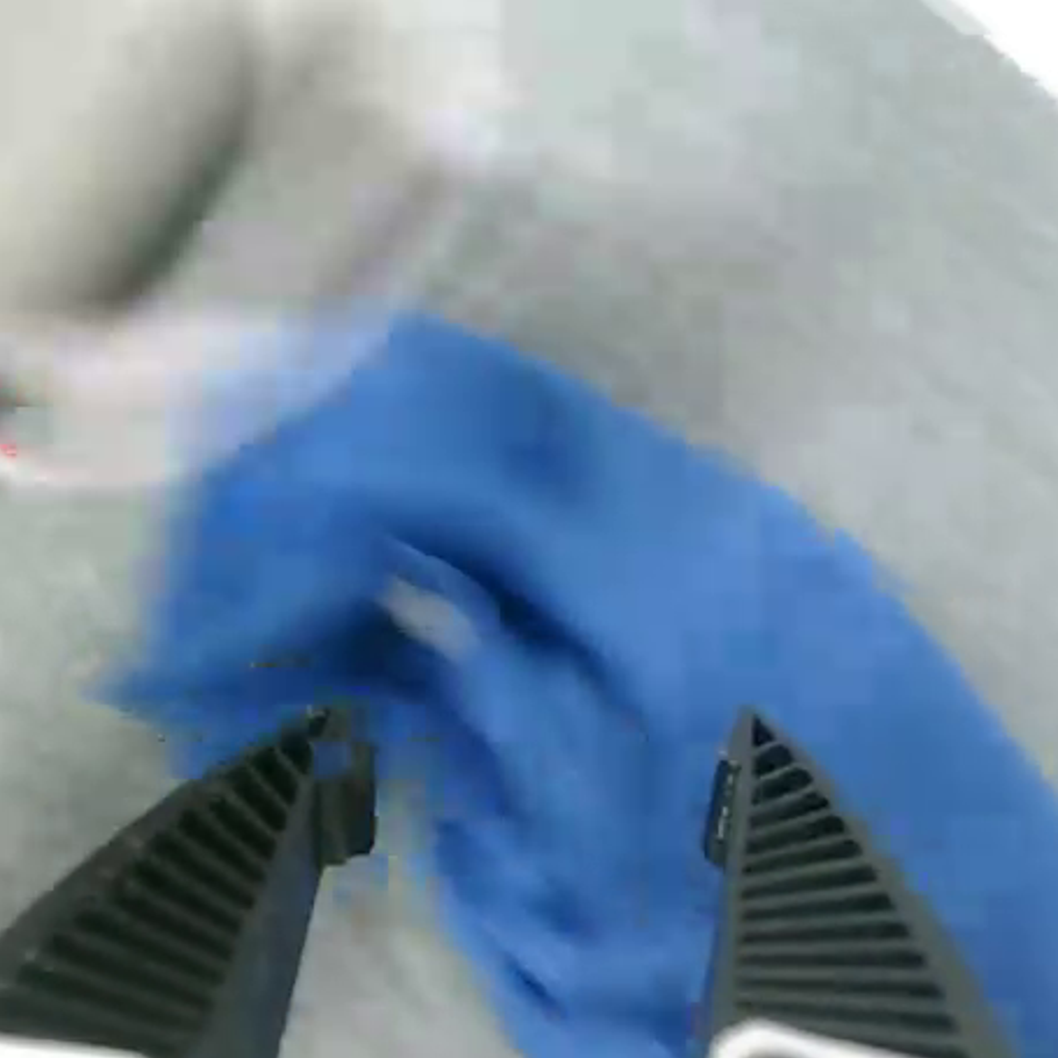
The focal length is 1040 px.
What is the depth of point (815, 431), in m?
0.267
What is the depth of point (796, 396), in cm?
26.9
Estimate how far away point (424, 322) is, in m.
0.263
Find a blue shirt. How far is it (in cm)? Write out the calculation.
Pixel: (612, 628)
Edges: (497, 1012), (874, 565)
Size in the image = √((874 - 497)² + (1012 - 565)²) = 585 px
True size ≈ 14.0 cm
Distance = focal length · true size / size in the image = 1040 · 14.0 / 585 = 24.9 cm
